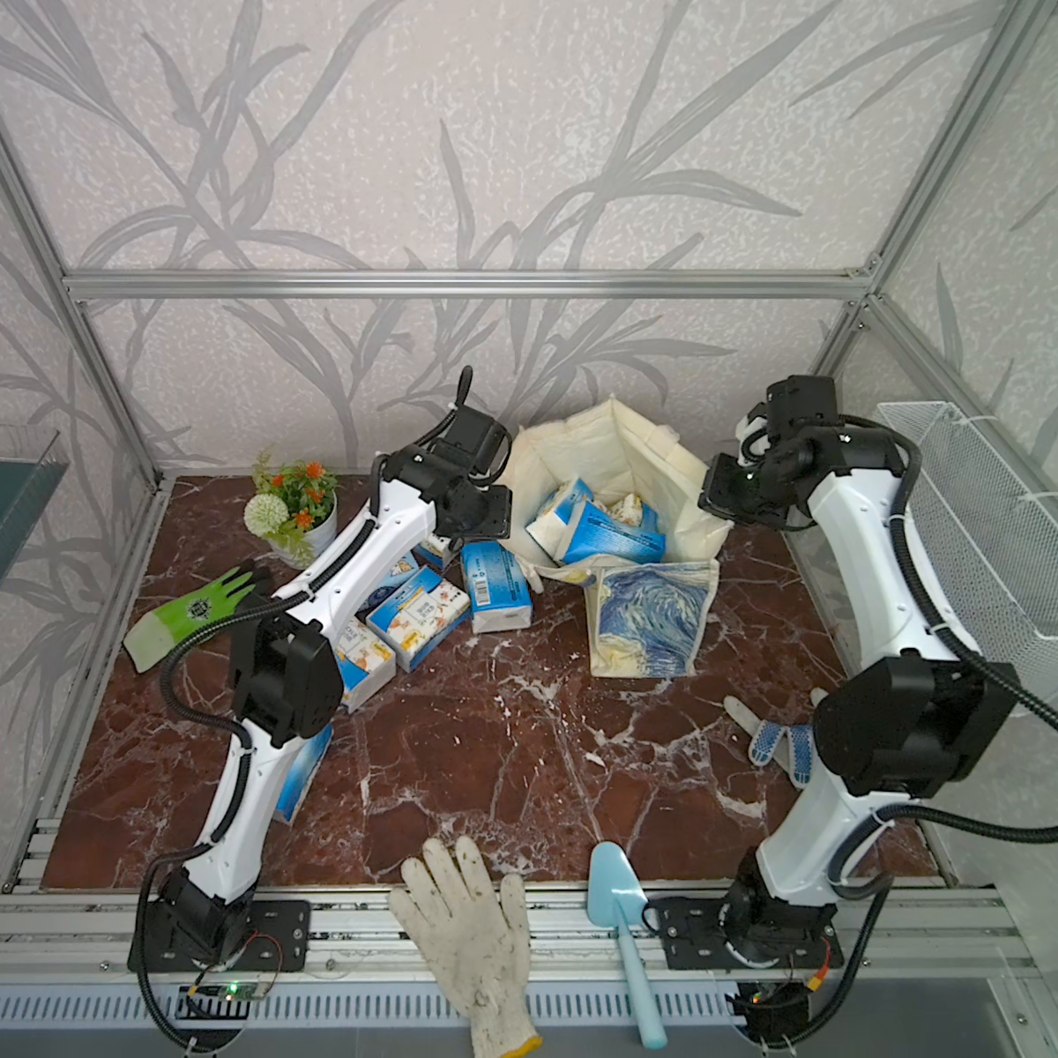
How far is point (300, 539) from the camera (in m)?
0.974
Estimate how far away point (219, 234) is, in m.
0.920
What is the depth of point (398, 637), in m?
0.931
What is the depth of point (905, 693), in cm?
46.1
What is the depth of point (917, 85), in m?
0.787
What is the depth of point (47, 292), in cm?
94.0
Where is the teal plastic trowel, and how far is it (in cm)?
(616, 900), 77.4 cm
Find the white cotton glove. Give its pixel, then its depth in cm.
(480, 954), 72.2 cm
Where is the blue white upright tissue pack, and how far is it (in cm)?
(496, 584), 97.4 cm
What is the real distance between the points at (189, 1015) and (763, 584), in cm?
99.8
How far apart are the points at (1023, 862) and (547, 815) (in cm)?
53.8
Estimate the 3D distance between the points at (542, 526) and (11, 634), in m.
0.764
